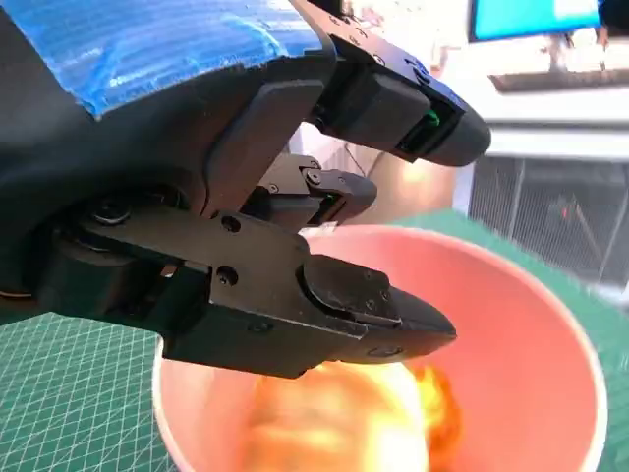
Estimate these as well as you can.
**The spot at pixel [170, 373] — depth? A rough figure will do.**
17 cm

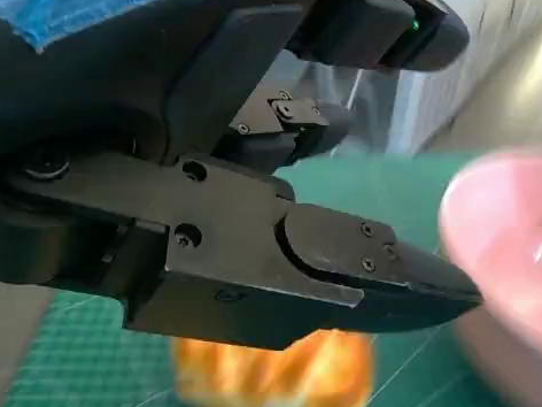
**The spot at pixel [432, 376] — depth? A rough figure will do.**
27 cm

